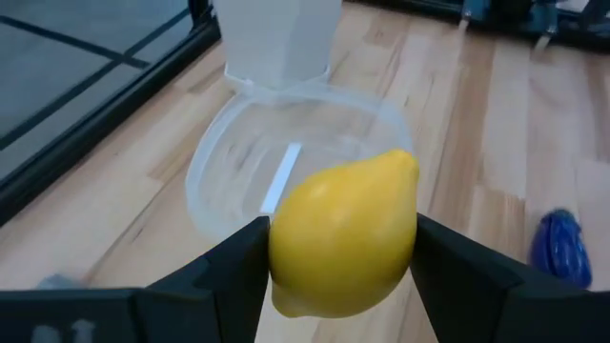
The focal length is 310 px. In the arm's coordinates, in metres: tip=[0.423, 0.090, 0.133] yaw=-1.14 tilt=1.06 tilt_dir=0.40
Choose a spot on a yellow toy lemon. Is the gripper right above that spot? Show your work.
Yellow toy lemon: pixel (344, 225)
Going straight down, the gripper lands at: (336, 228)
Offset right in the picture ~ -0.002 m
Offset up in the picture ~ -0.013 m
Picture right, in the arm's axes = (cos(yaw), sin(yaw)) = (cos(-1.14), sin(-1.14)) = (0.418, -0.909)
Picture up, in the arm's axes = (-sin(yaw), cos(yaw)) = (0.909, 0.418)
Move = offset right * picture right + offset up * picture up = -0.002 * (0.418, -0.909) + (-0.013) * (0.909, 0.418) = (-0.013, -0.004) m
Goal = tip + move = (0.423, 0.090) + (-0.013, -0.004) = (0.410, 0.086) m
Length of the move = sqrt((-0.013)**2 + (-0.004)**2) = 0.014 m
Lined up (within 0.02 m)? 0.014 < 0.02, so yes
